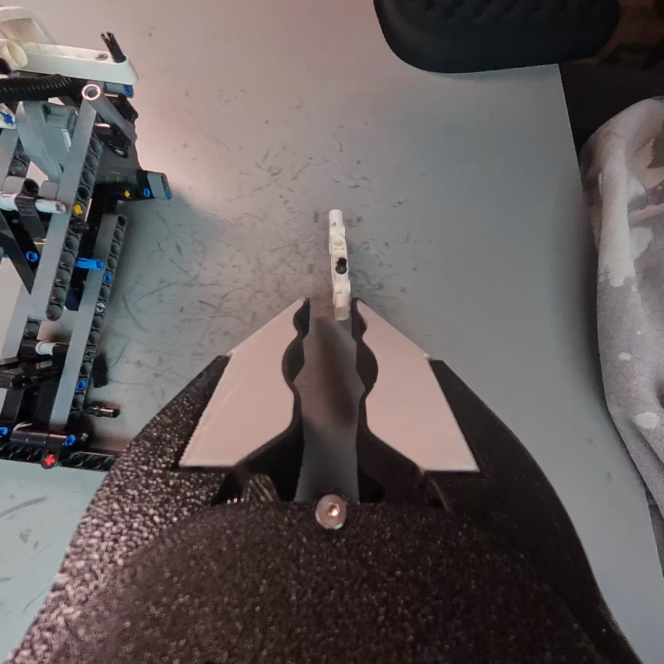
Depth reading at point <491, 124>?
7.9 in
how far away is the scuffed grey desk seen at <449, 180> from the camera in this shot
7.4 in
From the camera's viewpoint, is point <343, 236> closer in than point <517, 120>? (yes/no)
Yes
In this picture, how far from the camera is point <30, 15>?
4.7 in
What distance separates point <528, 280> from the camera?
6.7 in
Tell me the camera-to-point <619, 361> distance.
5.3 in
